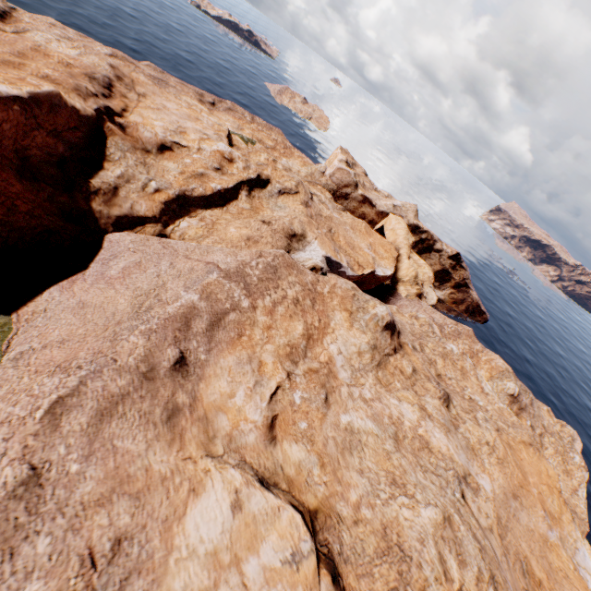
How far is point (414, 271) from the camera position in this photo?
1962 inches

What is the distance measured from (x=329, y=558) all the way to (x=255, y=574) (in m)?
4.20

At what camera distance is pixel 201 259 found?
71.8 feet

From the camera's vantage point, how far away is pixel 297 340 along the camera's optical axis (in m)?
22.0

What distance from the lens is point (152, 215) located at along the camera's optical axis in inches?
989

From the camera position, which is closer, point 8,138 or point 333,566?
point 333,566

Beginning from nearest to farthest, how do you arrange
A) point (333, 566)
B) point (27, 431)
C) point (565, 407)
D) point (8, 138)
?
point (27, 431), point (333, 566), point (8, 138), point (565, 407)

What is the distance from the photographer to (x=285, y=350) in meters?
20.7

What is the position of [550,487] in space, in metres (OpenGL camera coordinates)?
(21.39, -16.05, -24.75)

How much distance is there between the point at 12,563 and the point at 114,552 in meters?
2.65

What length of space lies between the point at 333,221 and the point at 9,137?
117 ft

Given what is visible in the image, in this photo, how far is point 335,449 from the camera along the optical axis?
17984 millimetres

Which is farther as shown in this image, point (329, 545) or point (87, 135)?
point (87, 135)

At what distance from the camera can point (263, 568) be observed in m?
11.7

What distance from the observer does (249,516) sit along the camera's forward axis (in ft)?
41.3

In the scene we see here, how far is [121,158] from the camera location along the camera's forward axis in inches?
1013

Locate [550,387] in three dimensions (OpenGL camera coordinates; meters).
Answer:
(59.84, -21.53, -69.25)

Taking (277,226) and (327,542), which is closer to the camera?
(327,542)

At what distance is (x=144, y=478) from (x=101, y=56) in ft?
133

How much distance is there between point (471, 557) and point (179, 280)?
2281cm

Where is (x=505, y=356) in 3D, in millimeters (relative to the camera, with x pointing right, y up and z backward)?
(47544, -13897, -66875)

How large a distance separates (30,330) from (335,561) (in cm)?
1866

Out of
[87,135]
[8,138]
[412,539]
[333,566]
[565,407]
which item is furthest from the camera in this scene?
[565,407]
